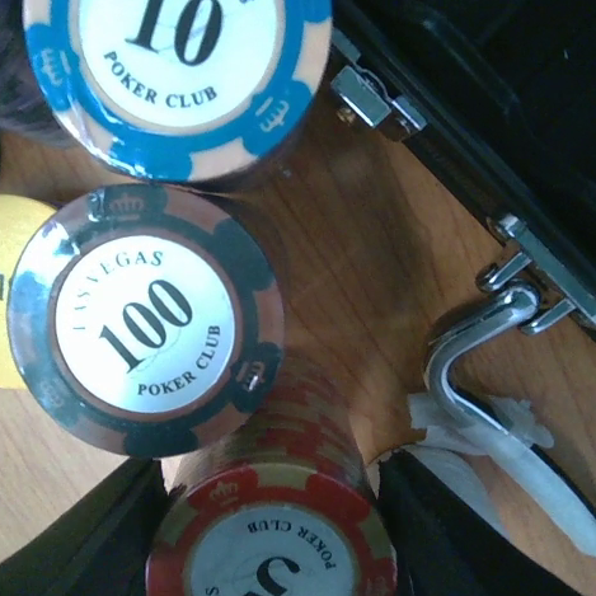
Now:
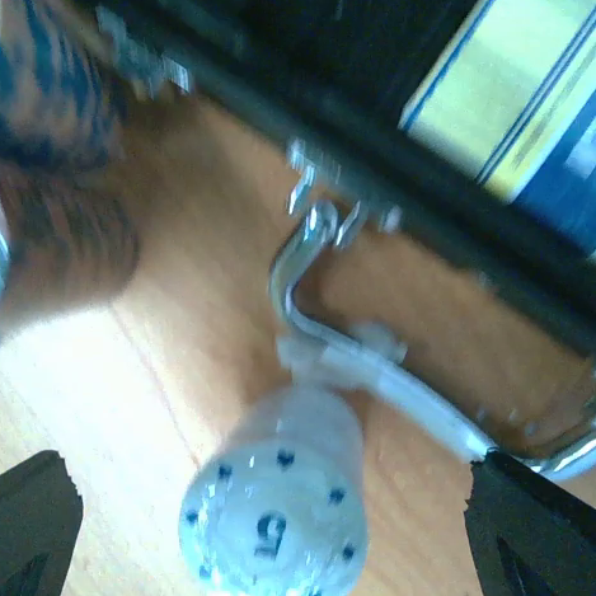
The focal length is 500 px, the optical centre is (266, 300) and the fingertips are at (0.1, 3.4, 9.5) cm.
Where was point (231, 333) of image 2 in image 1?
[381, 389]
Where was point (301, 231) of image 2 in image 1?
[491, 308]
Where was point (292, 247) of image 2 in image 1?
[478, 323]
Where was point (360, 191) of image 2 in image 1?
[574, 290]
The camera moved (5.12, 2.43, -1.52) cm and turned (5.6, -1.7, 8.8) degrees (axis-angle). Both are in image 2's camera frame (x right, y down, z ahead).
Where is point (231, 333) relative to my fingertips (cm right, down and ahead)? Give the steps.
Same point in image 1: (381, 389)
Lens distortion: small
Corrected for the turn = (381, 389) rotated by (-5.6, 1.7, -8.8) degrees = (416, 421)
Disparity in x = 416 - 231 = 185 px
Pixels from centre = 416 - 266 = 150 px
Depth = (focal length * move right - pixels from centre * move ahead) / disparity = (500 * 5.12 - 150 * (-1.52)) / 185 = (2560 - (-228)) / 185 = 2788 / 185 = 15.1 cm
Right of the camera = (x - centre x) * depth / focal length = (231 - 266) * 15.1 / 500 = -1.1 cm
Down from the camera = (y - centre y) * depth / focal length = (333 - 300) * 15.1 / 500 = 1.0 cm
From the fingertips = (right, down, depth) - fingertips = (-1.1, 1.0, 15.1) - (0.1, 3.4, 9.5) = (-1.2, -2.4, 5.6) cm
If I closed now, would that point be between the fingertips? no
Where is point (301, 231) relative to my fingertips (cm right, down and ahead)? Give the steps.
Same point in image 1: (491, 308)
Lens distortion: small
Corrected for the turn = (491, 308) rotated by (-5.6, 1.7, -8.8) degrees = (512, 321)
Disparity in x = 512 - 301 = 211 px
Pixels from centre = 512 - 266 = 246 px
Depth = (focal length * move right - pixels from centre * move ahead) / disparity = (500 * 5.12 - 246 * (-1.52)) / 211 = (2560 - (-373.92)) / 211 = 2933.92 / 211 = 13.9 cm
Right of the camera = (x - centre x) * depth / focal length = (301 - 266) * 13.9 / 500 = 1.0 cm
Down from the camera = (y - centre y) * depth / focal length = (231 - 300) * 13.9 / 500 = -1.9 cm
From the fingertips = (right, down, depth) - fingertips = (1.0, -1.9, 13.9) - (0.1, 3.4, 9.5) = (0.9, -5.3, 4.4) cm
If I closed now, would that point be between the fingertips? no
